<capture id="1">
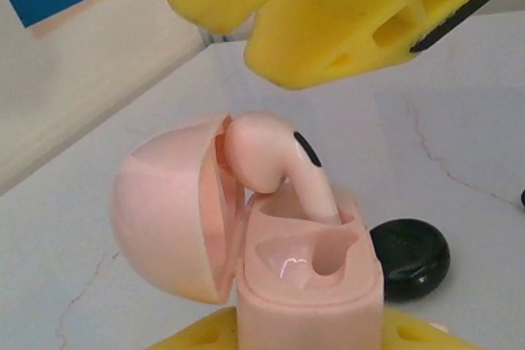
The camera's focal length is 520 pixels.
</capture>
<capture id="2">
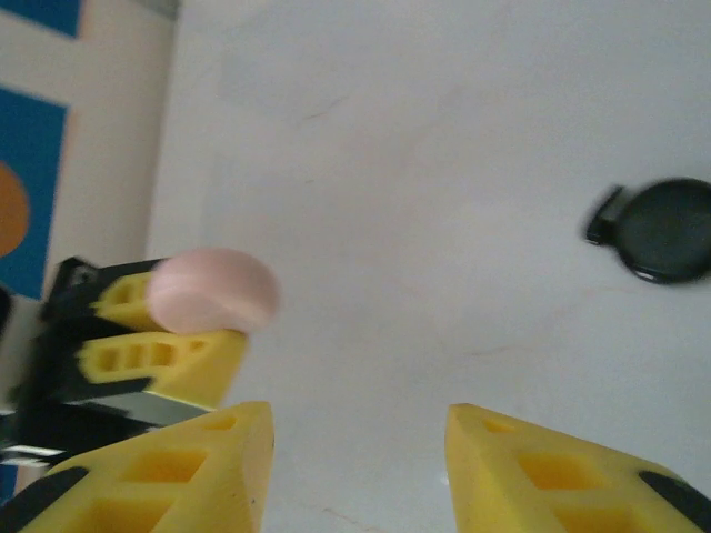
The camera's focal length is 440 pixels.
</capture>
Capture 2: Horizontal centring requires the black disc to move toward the left.
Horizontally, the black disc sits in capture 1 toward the right.
